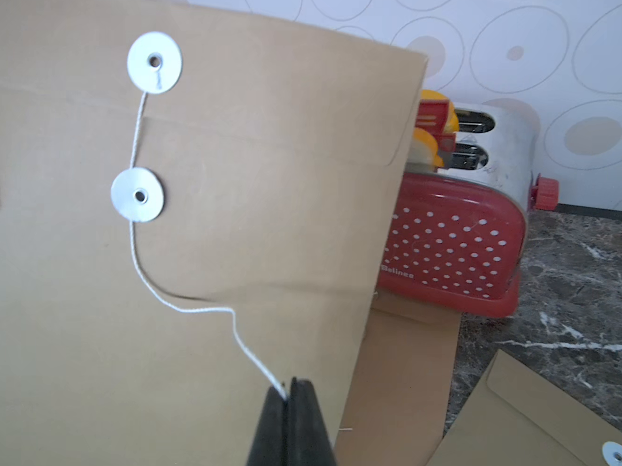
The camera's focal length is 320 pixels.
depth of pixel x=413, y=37 447 millimetres
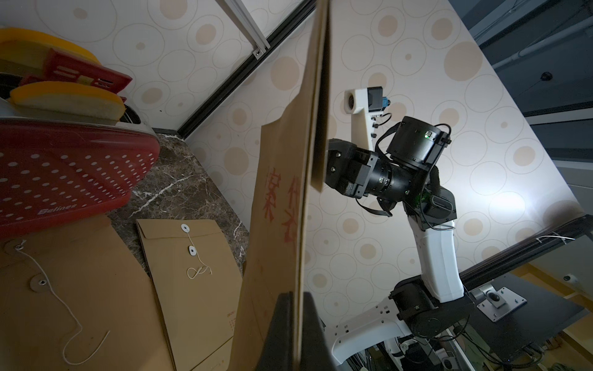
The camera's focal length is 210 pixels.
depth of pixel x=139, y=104 587 millimetres
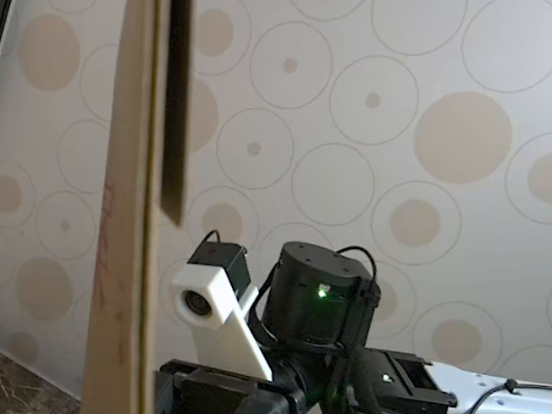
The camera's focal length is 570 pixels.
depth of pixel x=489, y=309 818 millimetres
